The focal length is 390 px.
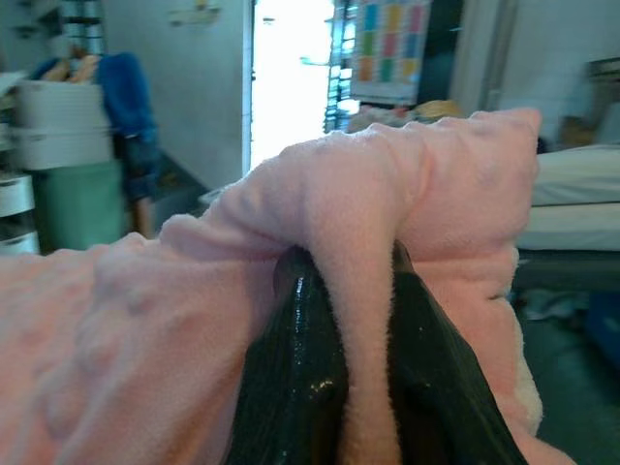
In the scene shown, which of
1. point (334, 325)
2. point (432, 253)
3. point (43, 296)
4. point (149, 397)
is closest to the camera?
point (334, 325)

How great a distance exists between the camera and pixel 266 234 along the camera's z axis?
0.326 feet

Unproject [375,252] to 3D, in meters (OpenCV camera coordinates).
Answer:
(0.011, 0.004, 0.067)

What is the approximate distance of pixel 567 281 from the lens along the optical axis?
768 mm

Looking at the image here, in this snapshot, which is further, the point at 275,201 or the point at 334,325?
the point at 275,201

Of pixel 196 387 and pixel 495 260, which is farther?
pixel 495 260

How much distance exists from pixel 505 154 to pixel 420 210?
0.113ft

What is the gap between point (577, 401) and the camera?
861 millimetres

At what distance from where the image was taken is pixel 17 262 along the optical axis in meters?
0.203

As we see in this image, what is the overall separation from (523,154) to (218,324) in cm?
10.2

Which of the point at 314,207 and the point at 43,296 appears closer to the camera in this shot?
the point at 314,207

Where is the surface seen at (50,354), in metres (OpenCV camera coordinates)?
(-0.080, 0.039, 0.122)

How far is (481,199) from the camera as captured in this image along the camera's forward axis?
0.113m

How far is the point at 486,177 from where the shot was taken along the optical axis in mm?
114

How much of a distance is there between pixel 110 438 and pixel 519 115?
15.8cm

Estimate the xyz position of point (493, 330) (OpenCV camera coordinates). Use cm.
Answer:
(5.3, 2.9, 11.3)

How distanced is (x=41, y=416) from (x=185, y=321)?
4.6 cm

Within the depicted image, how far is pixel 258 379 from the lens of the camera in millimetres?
58

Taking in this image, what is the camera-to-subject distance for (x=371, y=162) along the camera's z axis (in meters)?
0.082

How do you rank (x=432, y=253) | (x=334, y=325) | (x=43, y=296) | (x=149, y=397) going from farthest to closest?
(x=43, y=296), (x=432, y=253), (x=149, y=397), (x=334, y=325)

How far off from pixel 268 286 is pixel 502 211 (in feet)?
0.232

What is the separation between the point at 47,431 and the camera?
98 mm

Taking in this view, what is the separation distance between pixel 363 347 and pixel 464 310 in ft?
0.208
